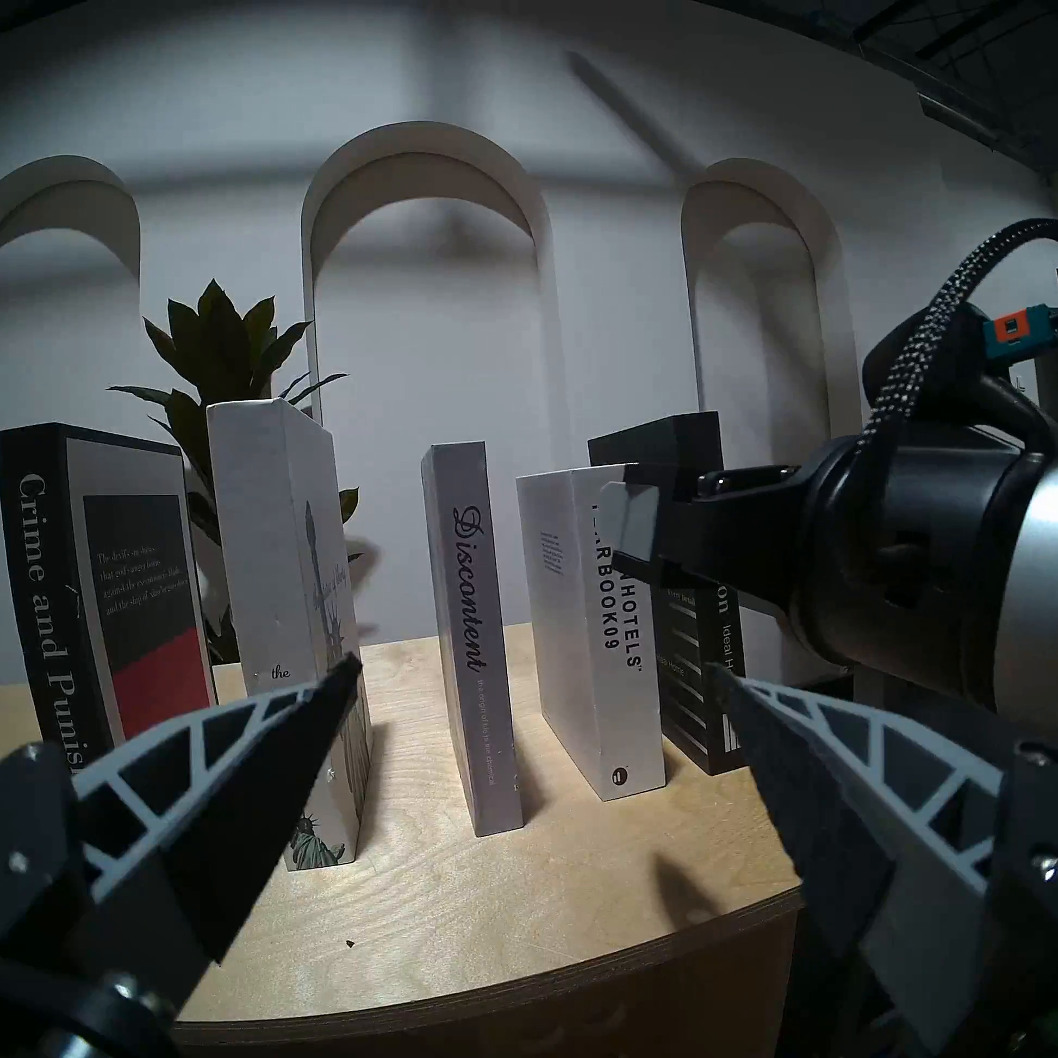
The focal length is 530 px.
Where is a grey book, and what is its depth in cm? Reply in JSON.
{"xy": [452, 470], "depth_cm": 29.4}
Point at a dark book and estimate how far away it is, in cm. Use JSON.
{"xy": [95, 515], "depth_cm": 27.0}
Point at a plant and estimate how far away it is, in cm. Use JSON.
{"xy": [230, 354], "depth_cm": 120.0}
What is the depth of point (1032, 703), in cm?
10.0
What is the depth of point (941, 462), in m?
0.129
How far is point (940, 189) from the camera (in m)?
2.195
